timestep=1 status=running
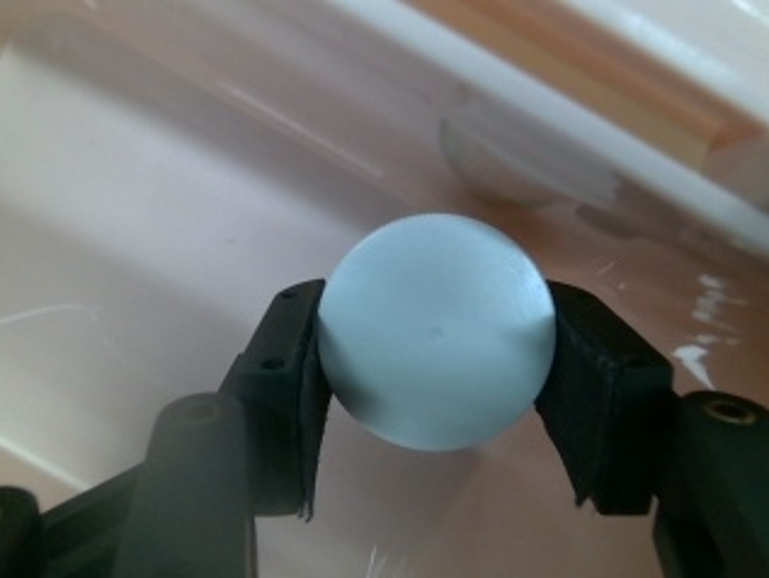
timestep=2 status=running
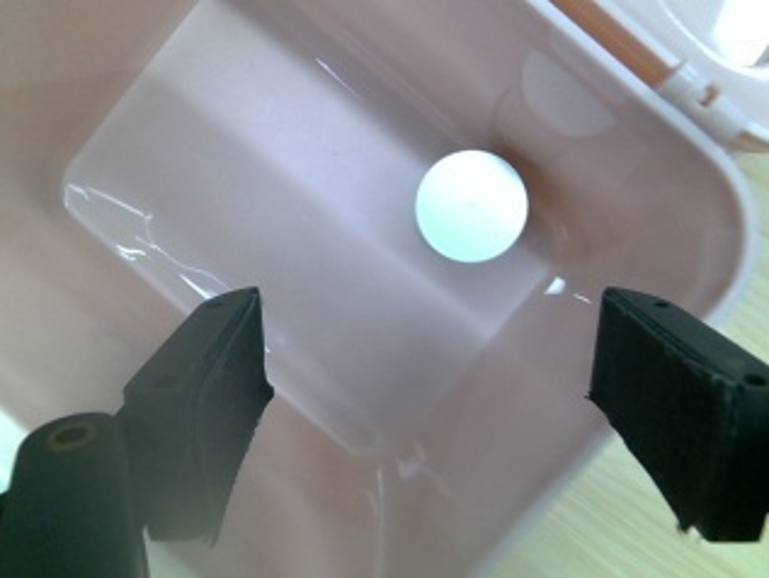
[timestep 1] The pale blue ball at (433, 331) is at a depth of 86 mm.
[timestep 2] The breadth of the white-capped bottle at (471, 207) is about 40 mm.
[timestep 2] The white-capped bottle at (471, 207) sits 188 mm from the camera.
